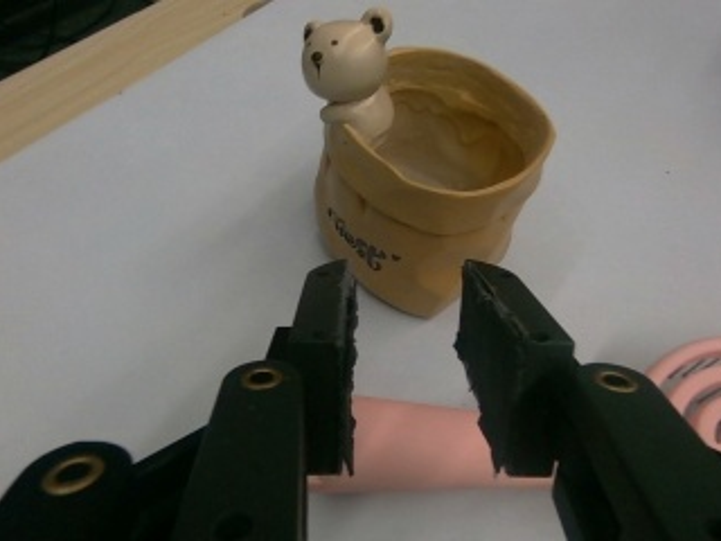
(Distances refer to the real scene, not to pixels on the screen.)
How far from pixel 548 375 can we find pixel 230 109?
256mm

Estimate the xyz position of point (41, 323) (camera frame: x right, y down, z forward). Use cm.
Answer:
(-13.2, 2.2, 20.2)

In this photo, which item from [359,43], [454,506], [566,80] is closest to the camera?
[359,43]

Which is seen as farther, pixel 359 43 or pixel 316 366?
pixel 359 43

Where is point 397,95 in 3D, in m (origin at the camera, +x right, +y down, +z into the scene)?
(0.015, -0.070, 0.196)

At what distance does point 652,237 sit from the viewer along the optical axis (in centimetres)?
24.1

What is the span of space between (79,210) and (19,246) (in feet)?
0.099

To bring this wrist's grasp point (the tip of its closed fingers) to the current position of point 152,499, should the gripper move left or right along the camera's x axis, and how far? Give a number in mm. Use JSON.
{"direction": "left", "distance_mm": 38}

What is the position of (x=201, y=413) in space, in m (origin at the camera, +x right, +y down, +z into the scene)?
(-0.060, 0.054, 0.184)

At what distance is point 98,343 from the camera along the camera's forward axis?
198 millimetres

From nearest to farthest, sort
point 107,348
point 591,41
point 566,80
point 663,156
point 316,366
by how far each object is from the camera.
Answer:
point 316,366, point 107,348, point 663,156, point 566,80, point 591,41

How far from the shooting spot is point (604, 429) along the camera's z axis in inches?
2.37

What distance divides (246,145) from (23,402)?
0.517ft

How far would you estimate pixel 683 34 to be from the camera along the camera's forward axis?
345 mm

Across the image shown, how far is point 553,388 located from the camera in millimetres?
76

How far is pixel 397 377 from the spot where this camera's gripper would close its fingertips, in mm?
89

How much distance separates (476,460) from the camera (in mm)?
153

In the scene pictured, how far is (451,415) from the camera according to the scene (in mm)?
157

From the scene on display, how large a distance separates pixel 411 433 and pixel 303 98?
0.698 feet

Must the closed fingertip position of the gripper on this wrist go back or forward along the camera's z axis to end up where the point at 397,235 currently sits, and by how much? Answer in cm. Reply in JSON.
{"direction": "forward", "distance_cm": 5.5}

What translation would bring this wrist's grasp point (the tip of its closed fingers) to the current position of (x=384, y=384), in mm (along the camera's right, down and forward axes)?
(-1, 37, 80)

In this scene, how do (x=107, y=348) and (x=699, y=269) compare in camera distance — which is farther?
(x=699, y=269)

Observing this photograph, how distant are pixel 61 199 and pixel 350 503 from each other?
197 mm

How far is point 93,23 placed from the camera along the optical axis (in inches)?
61.47

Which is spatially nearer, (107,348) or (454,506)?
(454,506)

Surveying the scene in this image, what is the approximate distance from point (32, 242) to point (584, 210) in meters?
0.268

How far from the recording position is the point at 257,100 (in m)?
0.288
